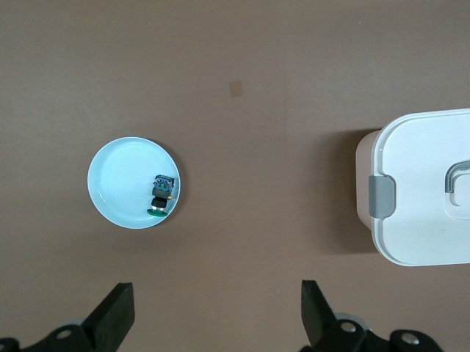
Query: will need to grip the light blue plate at x=125, y=168, how wide is it
[cm] Return JSON.
Result: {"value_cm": 18.4}
